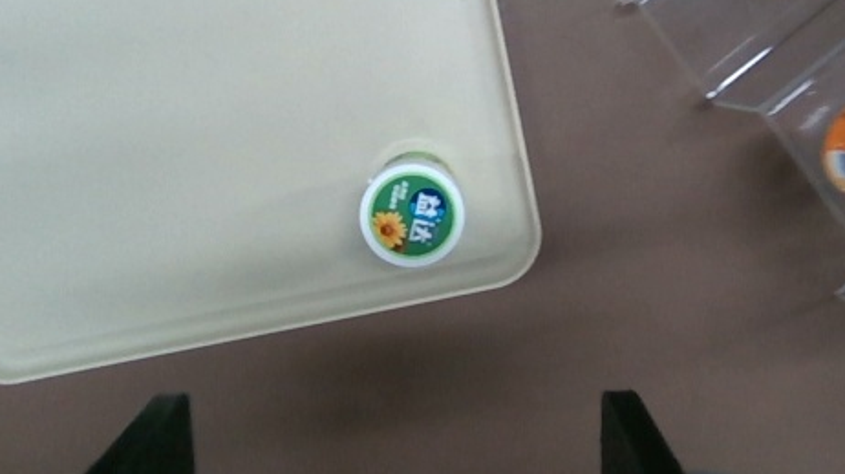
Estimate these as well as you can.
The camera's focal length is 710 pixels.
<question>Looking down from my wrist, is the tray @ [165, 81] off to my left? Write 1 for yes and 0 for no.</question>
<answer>1</answer>
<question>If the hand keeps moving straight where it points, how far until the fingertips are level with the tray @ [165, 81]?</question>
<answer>29.1 cm</answer>
